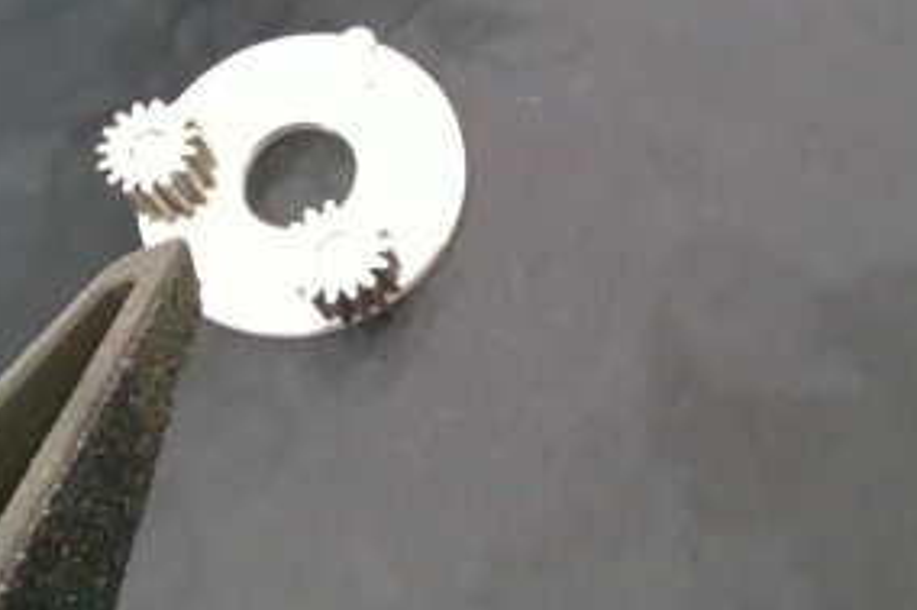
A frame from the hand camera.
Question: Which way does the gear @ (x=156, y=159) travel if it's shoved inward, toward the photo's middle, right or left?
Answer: Right.

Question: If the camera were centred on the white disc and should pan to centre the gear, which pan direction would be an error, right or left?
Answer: Right.

